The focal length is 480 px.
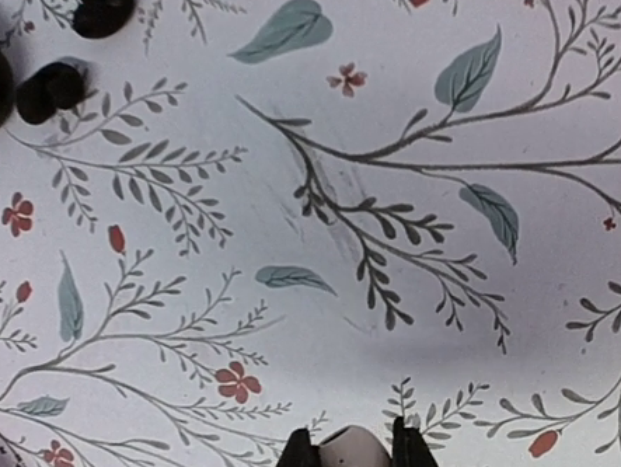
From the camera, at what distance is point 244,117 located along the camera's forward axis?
148mm

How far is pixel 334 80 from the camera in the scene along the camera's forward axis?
0.14 metres

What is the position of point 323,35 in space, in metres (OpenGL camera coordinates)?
(0.003, 0.063, -0.144)

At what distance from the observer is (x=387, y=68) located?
141 millimetres

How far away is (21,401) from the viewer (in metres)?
0.16

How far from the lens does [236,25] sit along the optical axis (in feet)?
0.49

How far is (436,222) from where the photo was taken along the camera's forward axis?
0.14 m

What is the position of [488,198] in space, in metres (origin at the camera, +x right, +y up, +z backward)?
(0.053, 0.010, -0.137)

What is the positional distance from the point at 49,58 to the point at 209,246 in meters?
0.10

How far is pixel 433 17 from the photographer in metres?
0.14

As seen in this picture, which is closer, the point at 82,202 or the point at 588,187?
the point at 588,187

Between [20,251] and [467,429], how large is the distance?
171mm

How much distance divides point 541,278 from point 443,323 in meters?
0.03

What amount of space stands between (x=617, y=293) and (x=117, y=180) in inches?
6.70

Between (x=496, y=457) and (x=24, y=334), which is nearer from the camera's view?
(x=496, y=457)

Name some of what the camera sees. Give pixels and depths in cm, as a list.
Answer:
- small white earbud (355, 464): 8.1 cm

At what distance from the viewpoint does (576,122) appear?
0.434ft
